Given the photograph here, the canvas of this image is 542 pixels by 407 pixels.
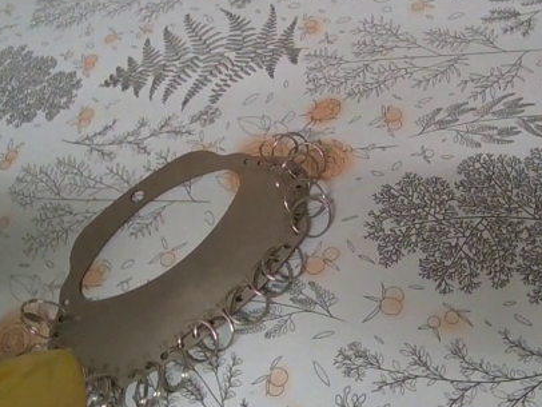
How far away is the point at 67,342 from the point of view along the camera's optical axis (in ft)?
1.028

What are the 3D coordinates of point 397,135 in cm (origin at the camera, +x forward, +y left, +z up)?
(31.1, -7.7, 4.2)

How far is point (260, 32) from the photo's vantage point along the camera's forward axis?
39.2cm

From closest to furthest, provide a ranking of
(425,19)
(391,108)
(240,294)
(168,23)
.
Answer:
(240,294) → (391,108) → (425,19) → (168,23)

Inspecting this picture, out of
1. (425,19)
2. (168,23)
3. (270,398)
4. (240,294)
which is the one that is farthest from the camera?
(168,23)

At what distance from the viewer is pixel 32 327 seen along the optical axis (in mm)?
326

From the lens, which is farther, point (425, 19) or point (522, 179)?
point (425, 19)

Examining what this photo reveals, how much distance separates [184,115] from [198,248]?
10.7 centimetres

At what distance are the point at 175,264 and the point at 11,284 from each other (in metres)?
0.110

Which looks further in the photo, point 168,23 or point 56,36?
point 56,36

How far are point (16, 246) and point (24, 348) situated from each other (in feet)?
0.239

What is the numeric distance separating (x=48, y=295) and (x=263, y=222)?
0.138 m

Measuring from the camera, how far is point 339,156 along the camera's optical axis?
316 mm

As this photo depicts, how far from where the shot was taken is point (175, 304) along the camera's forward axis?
303mm

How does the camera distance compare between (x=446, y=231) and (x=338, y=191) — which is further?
(x=338, y=191)

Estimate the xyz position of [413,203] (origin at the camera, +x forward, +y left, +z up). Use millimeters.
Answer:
(286, -80, 0)

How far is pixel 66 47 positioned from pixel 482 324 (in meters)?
0.393

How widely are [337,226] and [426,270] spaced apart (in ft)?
0.184

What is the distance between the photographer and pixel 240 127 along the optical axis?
1.155 feet

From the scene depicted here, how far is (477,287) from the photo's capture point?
254mm

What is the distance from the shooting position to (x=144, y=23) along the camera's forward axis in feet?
1.438

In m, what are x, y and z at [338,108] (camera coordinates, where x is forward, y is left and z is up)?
(0.335, -0.044, 0.062)

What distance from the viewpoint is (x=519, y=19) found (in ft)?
1.066
